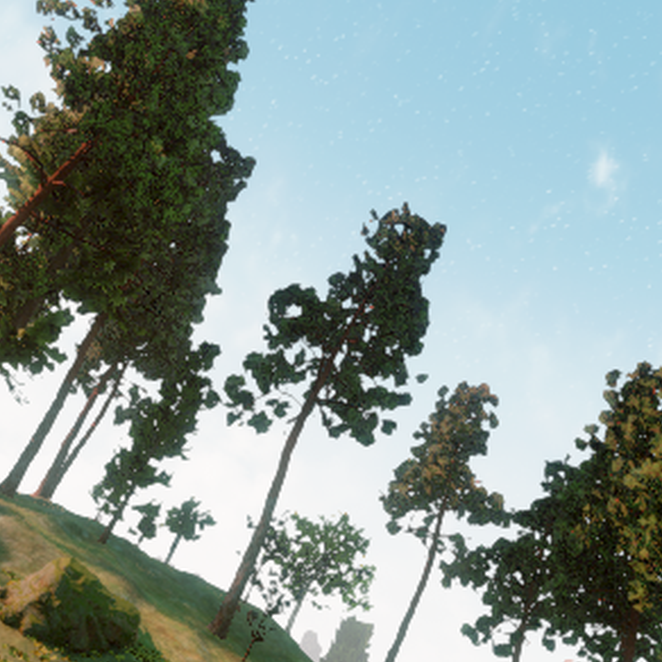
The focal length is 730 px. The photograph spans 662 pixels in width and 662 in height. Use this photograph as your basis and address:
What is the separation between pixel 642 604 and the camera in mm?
36657

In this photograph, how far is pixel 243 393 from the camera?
171 ft

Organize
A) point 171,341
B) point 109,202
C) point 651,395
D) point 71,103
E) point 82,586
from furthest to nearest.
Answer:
point 171,341 > point 109,202 > point 651,395 > point 71,103 > point 82,586

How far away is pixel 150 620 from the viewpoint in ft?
130

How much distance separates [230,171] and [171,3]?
1616cm

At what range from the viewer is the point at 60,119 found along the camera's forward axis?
53044 millimetres

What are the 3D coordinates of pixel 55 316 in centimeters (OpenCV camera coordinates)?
(-1890, -114, 4829)

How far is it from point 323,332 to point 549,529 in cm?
2287

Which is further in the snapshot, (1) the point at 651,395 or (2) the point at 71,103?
(1) the point at 651,395

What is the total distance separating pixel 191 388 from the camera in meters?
53.8

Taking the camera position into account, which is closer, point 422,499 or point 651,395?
point 651,395

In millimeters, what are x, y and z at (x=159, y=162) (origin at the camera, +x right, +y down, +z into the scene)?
(-11265, -11111, 46011)

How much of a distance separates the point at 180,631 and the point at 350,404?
1910cm

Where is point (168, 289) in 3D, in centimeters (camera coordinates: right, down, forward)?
(-1520, -408, 6611)

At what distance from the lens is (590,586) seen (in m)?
46.9

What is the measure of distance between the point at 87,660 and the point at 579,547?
2776cm

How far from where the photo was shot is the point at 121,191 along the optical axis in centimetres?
5019

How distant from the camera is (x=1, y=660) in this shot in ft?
93.0

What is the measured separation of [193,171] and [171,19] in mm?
11868

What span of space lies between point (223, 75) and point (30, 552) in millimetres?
36387

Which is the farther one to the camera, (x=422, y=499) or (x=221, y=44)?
(x=422, y=499)

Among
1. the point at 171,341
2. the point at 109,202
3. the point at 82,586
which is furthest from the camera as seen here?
the point at 171,341

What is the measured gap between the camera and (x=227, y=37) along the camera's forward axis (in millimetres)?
54062
